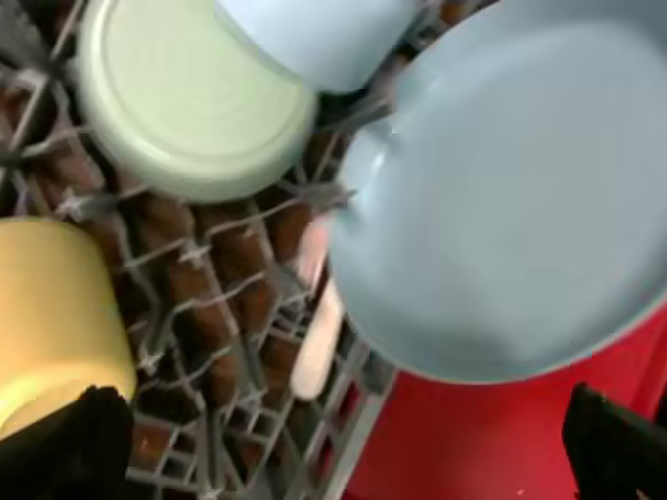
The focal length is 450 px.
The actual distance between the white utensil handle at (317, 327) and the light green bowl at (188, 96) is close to 0.152 m.
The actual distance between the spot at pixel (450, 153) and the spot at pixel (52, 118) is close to 0.221 m.
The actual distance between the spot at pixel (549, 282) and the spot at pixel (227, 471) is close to 0.238 m.
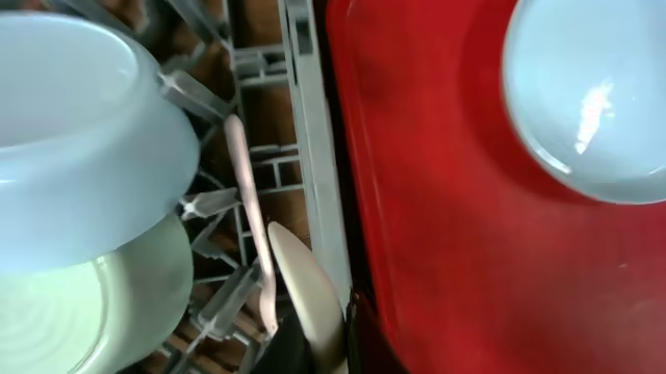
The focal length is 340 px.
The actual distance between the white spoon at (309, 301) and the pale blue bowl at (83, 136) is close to 0.101 m.
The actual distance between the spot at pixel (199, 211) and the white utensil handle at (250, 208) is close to 0.060 m.
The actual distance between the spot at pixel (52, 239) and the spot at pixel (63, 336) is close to 0.045 m.
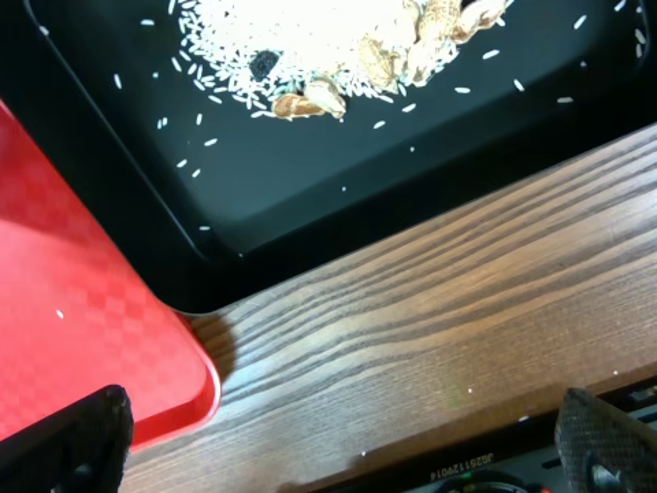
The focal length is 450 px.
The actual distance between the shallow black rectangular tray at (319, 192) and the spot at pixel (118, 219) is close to 0.102 m.
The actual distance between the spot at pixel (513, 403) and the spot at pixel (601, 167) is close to 0.159 m.
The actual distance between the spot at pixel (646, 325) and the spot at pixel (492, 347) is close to 0.088 m.
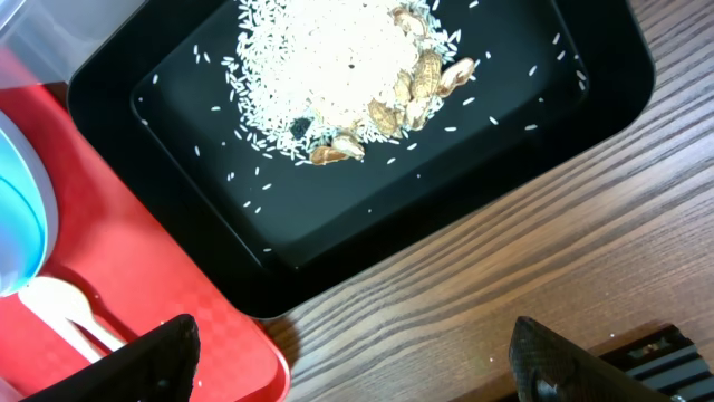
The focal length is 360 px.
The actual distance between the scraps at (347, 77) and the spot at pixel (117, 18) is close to 0.145 m.
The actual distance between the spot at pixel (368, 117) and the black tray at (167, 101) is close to 0.133 m.
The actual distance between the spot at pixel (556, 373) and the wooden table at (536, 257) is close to 0.196 m.
